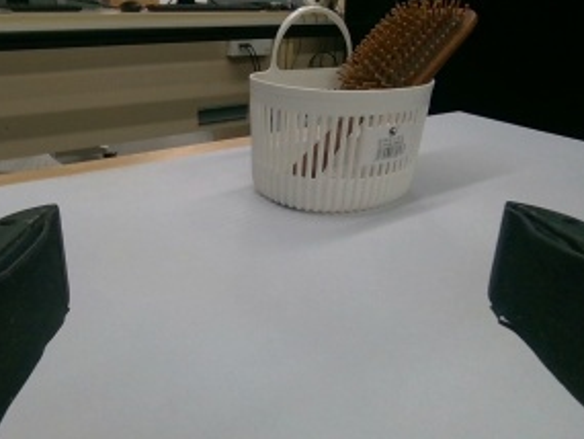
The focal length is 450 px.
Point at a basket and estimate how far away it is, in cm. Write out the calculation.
Location: (337, 136)
Endpoints: (251, 94), (420, 135)
Size in pixels = sqrt((420 - 251)^2 + (135 - 94)^2) = 174 px
Physical size: about 14.2 cm
Depth = focal length * physical size / size in pixels = 450 * 14.2 / 174 = 36.7 cm
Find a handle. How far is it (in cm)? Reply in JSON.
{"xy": [300, 13], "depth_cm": 40.3}
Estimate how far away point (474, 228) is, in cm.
34.3
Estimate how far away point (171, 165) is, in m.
0.475
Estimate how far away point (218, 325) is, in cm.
24.2
